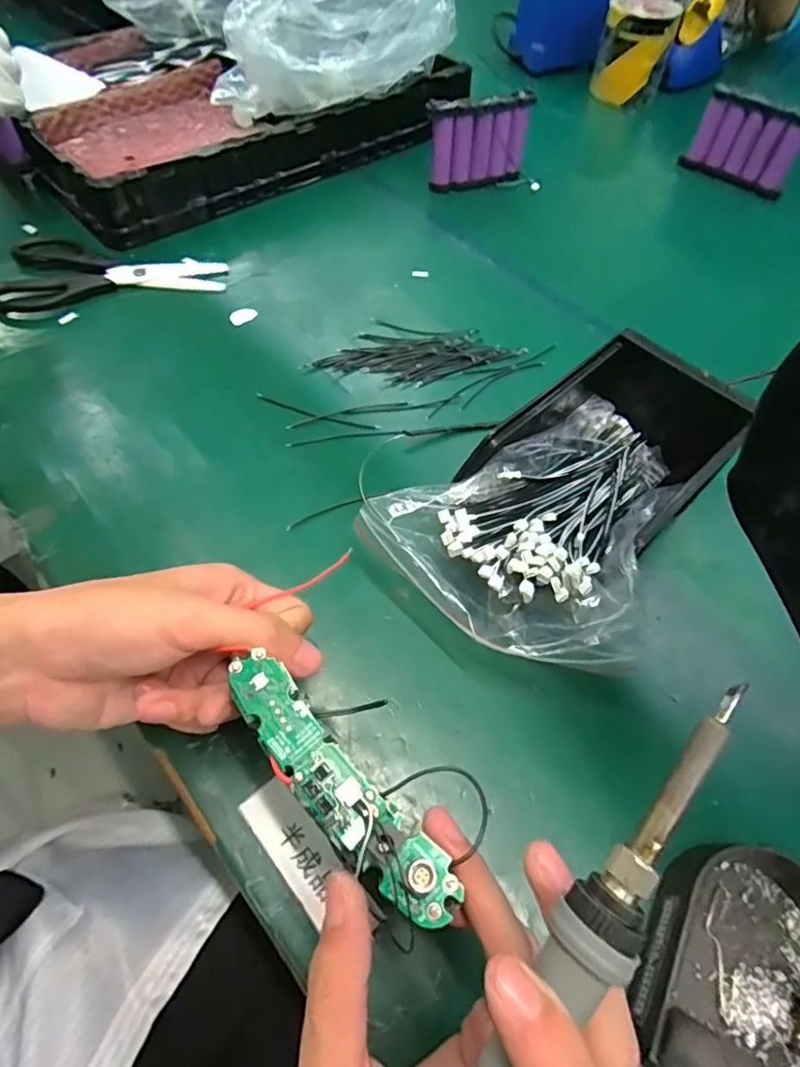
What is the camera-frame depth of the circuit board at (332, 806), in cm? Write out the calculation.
Edges: (229, 666), (451, 924)
Physical size across the line of sight ~ 12.2 cm
Apparent size = sqrt((451 - 229)**2 + (924 - 666)**2) = 340 px
Focal length ~ 560 px
Distance = focal length * physical size / apparent size = 560 * 12.2 / 340 = 20.1 cm
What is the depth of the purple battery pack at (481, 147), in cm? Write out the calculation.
Edges: (427, 105), (533, 105)
Physical size across the line of sight ~ 11.3 cm
Apparent size = 533 - 427 = 106 px
Distance = focal length * physical size / apparent size = 560 * 11.3 / 106 = 59.7 cm
